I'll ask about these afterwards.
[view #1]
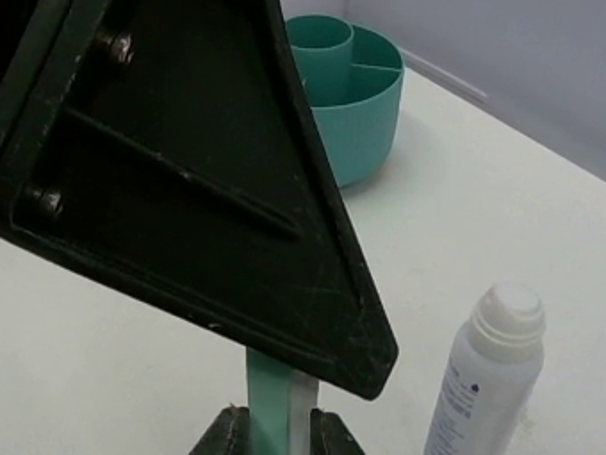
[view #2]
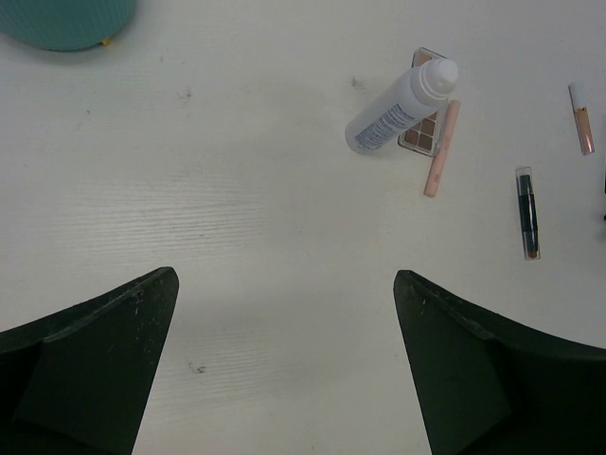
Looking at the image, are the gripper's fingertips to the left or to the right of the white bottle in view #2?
Left.
